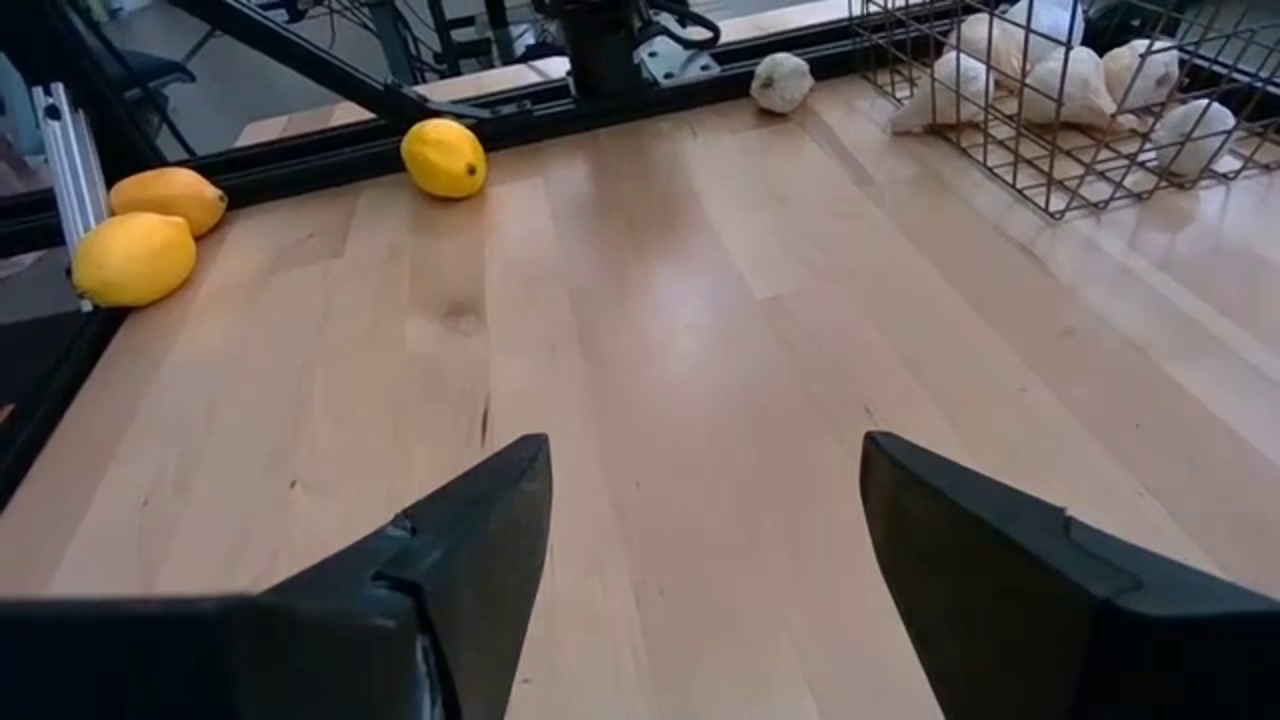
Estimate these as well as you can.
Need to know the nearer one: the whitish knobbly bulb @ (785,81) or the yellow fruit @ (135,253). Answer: yellow fruit
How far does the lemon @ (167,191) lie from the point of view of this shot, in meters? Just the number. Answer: 0.436
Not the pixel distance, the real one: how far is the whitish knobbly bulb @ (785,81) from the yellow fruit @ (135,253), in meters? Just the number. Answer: 0.436
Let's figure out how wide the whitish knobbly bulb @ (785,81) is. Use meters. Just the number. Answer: 0.042
